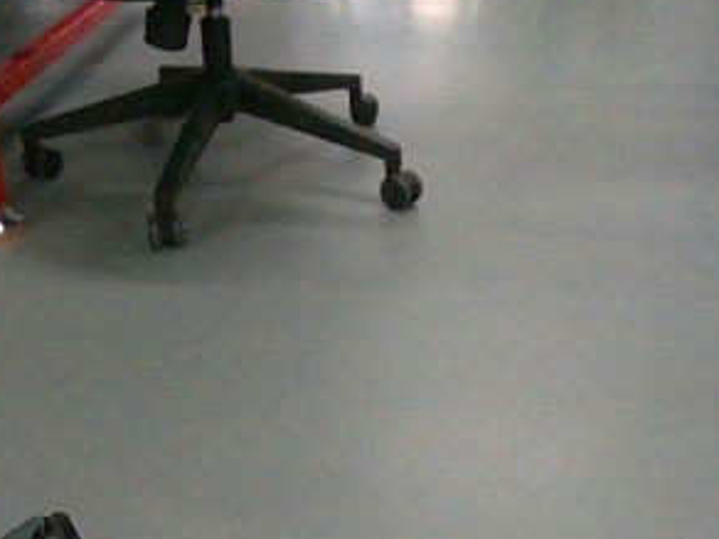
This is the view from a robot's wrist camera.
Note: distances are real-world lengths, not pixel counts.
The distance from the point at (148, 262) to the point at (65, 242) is 0.15 m.
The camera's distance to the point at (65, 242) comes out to 1.46 m.
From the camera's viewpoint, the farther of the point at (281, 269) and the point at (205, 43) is the point at (205, 43).
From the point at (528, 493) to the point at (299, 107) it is 0.83 m.
